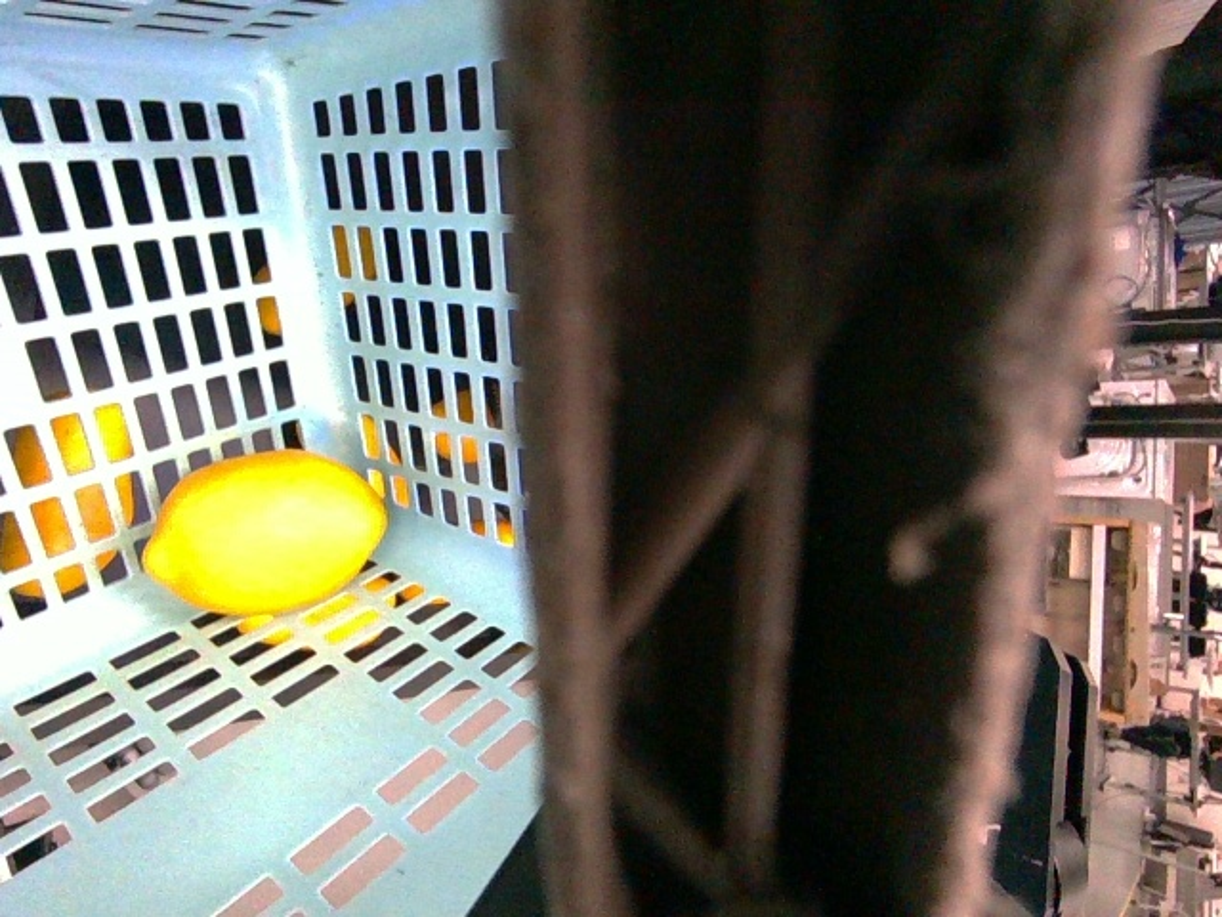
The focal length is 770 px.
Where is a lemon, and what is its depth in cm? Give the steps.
Location: (264, 533)
Edge pixels: (171, 495), (359, 571)
Size in pixels = √((359 - 171)² + (571 - 495)²) = 203 px
Real size ≈ 7.9 cm
Distance = focal length × real size / size in pixels = 770 × 7.9 / 203 = 30.0 cm
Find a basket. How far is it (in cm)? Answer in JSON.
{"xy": [231, 172], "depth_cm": 29.9}
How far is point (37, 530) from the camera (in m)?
0.273
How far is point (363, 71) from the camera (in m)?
0.279
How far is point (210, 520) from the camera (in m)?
0.290
